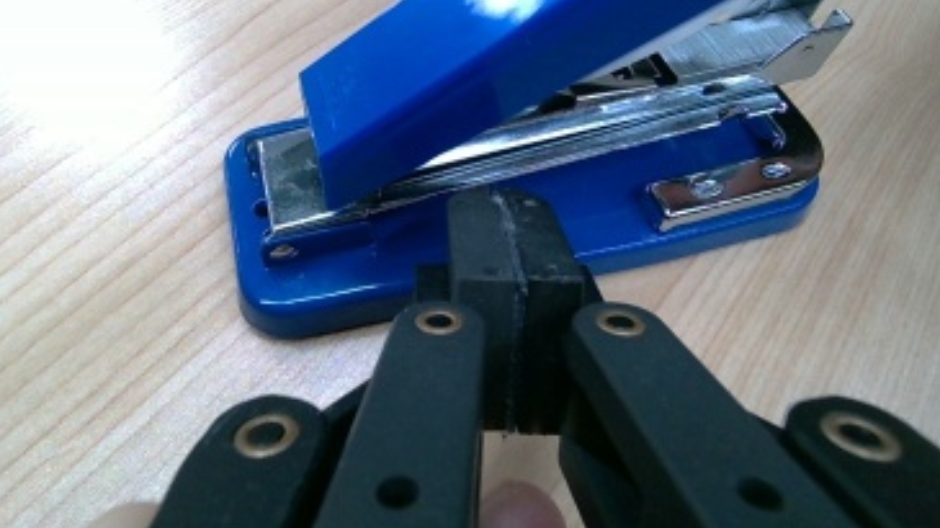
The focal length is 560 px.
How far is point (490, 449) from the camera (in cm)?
9.8
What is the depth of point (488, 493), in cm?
9.1
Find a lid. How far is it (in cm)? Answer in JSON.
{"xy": [557, 1], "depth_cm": 7.9}
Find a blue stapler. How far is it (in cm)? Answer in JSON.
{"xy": [567, 78], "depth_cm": 8.8}
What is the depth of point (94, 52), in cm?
15.4
